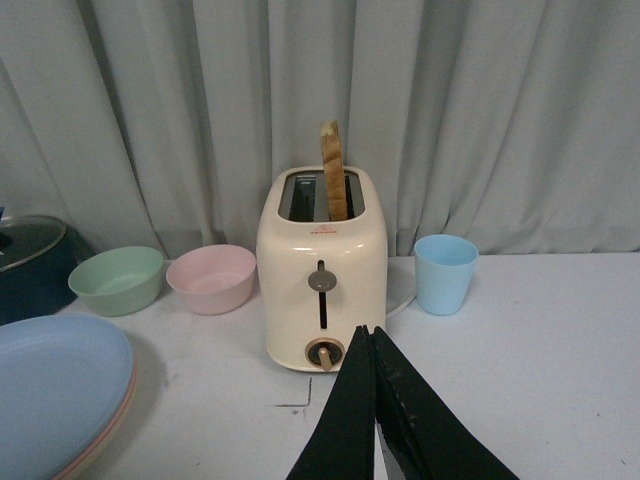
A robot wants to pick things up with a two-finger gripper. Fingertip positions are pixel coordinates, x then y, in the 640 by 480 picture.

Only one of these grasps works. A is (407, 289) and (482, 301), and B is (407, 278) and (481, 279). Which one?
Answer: B

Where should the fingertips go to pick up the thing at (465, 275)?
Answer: [[406, 274], [479, 285]]

